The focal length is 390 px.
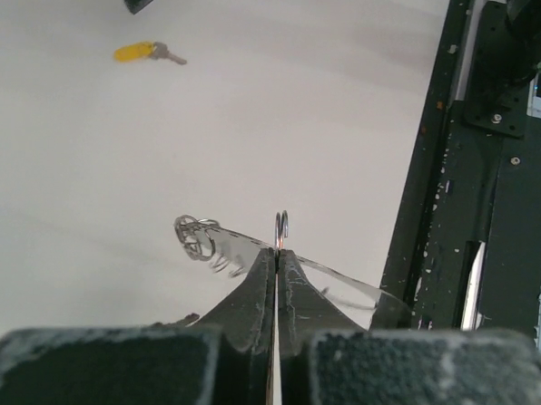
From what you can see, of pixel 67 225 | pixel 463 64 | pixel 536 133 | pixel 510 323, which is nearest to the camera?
pixel 510 323

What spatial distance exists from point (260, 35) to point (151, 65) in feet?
0.465

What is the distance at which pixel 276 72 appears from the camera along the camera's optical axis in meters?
0.481

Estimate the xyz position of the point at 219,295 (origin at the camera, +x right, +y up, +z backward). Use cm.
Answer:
(-5.0, -9.2, -38.2)

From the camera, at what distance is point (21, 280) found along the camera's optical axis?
0.389 meters

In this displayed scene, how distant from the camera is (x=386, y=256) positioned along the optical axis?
0.396m

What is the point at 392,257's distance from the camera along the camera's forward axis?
39.8cm

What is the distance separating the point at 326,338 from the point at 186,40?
527mm

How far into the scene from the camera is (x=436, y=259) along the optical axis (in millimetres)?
389

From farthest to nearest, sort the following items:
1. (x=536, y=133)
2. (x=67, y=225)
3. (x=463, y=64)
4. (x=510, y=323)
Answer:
(x=463, y=64)
(x=536, y=133)
(x=67, y=225)
(x=510, y=323)

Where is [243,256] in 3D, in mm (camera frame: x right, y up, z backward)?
(-27, -55, -392)

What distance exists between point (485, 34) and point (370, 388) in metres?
0.570

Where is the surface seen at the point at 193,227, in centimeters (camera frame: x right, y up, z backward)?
(-7.9, -2.6, -40.3)

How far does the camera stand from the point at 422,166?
1.430 ft

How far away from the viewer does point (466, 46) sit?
49.2cm

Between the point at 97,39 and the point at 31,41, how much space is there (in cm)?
8.3

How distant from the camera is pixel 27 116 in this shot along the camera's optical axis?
461mm

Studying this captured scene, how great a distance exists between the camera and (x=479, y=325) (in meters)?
0.363

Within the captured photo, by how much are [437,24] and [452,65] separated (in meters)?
0.068

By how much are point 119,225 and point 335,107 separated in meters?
0.276

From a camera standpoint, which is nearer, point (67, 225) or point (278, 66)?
point (67, 225)

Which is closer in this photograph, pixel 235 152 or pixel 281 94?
pixel 235 152

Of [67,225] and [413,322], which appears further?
[67,225]
